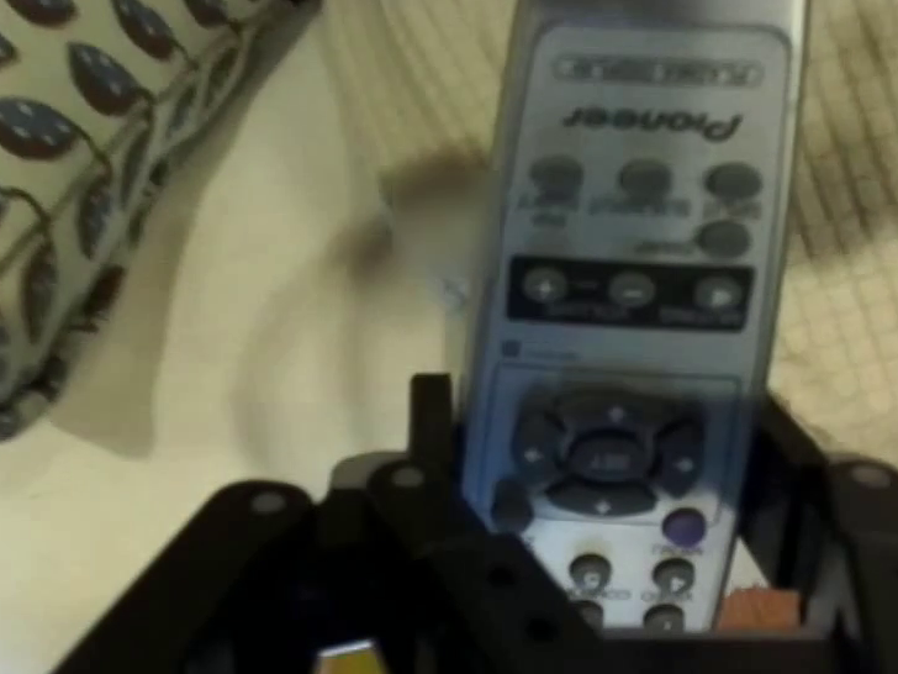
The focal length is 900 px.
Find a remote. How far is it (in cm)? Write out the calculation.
Position in the image: (649, 106)
Edges: (492, 230), (780, 269)
Size in pixels = √((780 - 492)² + (269 - 230)²) = 291 px
Physical size ≈ 4.4 cm
Depth = focal length · physical size / size in pixels = 900 · 4.4 / 291 = 13.6 cm
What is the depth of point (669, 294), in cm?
13.7
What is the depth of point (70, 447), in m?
0.243
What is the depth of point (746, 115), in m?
0.134
